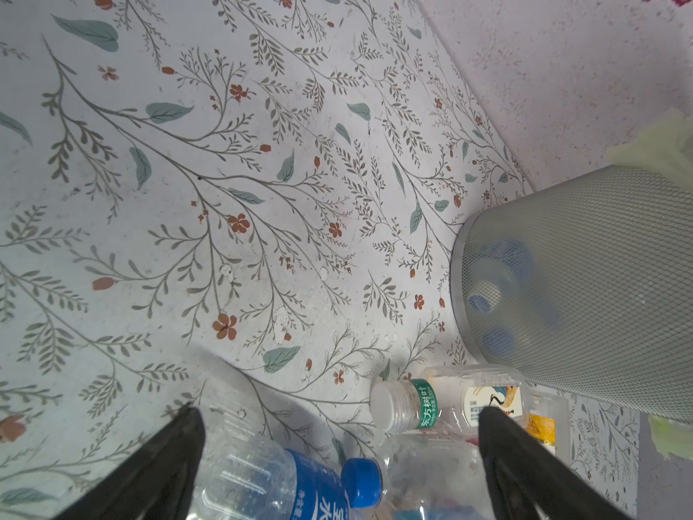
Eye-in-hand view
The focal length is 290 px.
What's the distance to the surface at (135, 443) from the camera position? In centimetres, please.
approx. 18 centimetres
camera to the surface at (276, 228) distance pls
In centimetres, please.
approx. 25 centimetres
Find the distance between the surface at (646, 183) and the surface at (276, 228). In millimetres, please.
approx. 295 millimetres
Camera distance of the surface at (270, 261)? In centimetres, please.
approx. 24 centimetres
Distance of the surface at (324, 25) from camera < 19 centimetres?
nope
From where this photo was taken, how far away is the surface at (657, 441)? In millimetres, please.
approx. 268 millimetres
